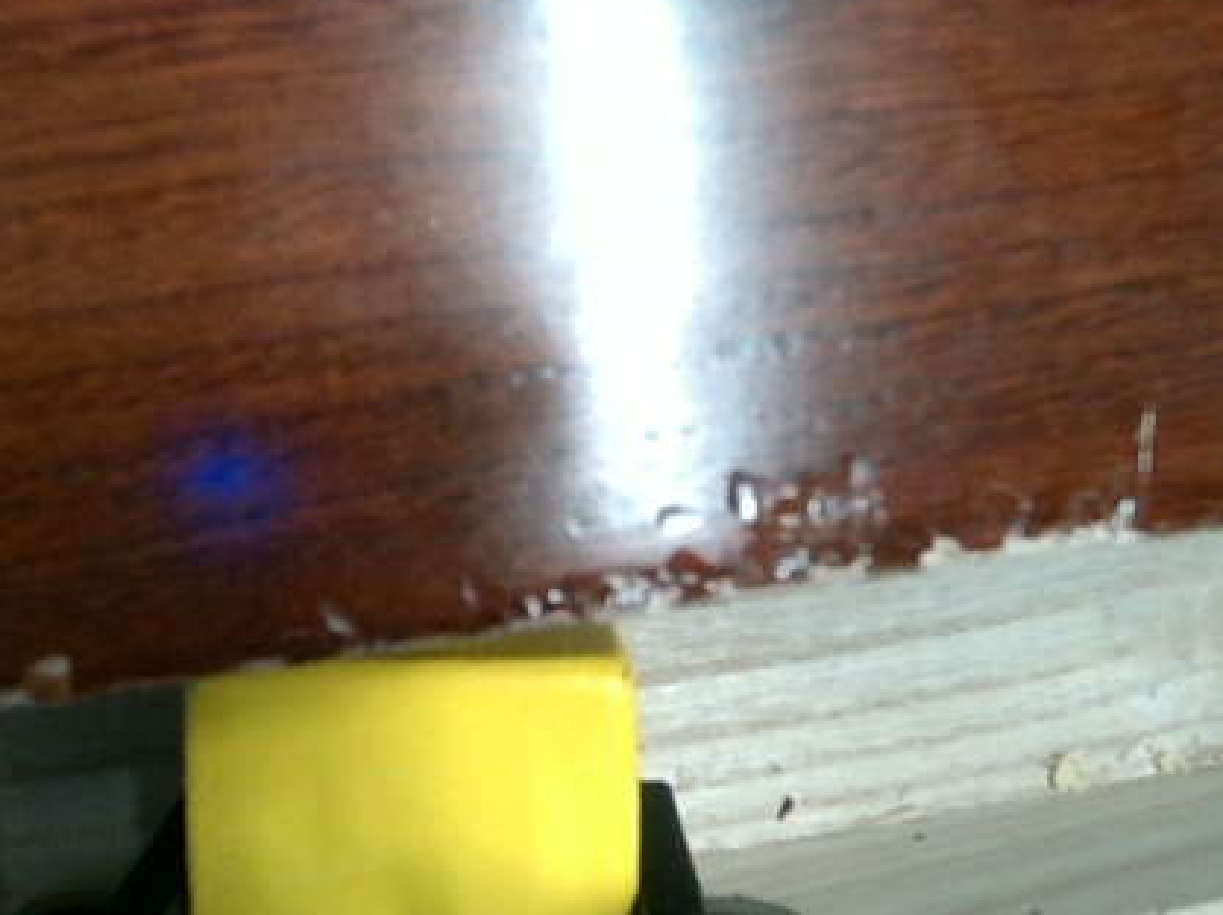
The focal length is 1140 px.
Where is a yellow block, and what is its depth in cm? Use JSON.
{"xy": [417, 828], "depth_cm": 12.6}
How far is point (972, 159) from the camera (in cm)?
9.3
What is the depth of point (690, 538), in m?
0.091
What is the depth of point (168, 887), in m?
0.132
